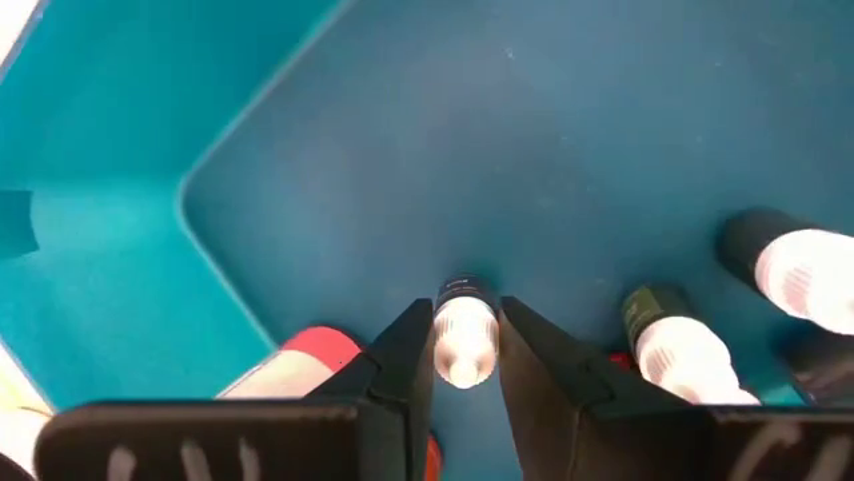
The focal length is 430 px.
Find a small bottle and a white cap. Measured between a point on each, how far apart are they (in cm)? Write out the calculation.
Small bottle: at (463, 319), depth ≈ 9.5 cm
White cap: at (805, 265), depth ≈ 8.1 cm
Offset across the image ≈ 6.5 cm
Depth offset = 9.5 - 8.1 = 1.4 cm
Total distance = sqrt(offset across the image^2 + depth offset^2) = sqrt(6.5^2 + 1.4^2) = 6.6 cm
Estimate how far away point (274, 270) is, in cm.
15.7
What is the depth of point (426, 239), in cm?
13.5
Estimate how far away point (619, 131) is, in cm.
11.1
